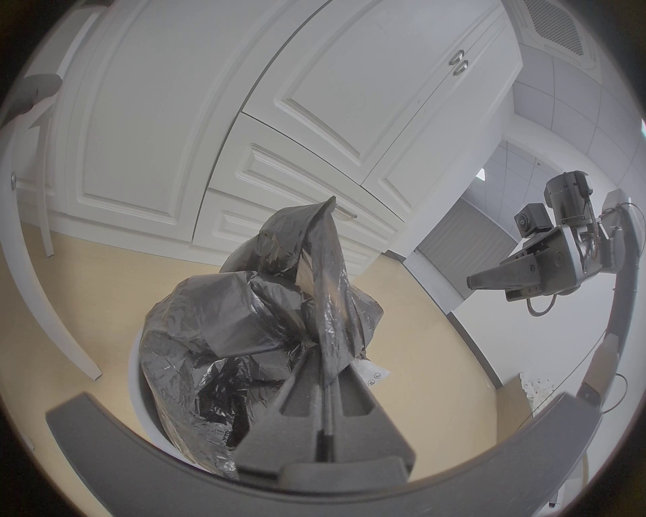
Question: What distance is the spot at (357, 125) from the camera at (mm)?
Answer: 386 mm.

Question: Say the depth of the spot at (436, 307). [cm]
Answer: 182.4 cm.

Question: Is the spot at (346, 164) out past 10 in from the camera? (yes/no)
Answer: Yes.

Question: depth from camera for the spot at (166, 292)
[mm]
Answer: 356 mm.

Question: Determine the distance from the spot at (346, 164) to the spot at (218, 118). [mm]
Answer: 343 mm.

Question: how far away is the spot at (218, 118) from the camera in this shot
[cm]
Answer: 26.1 cm.

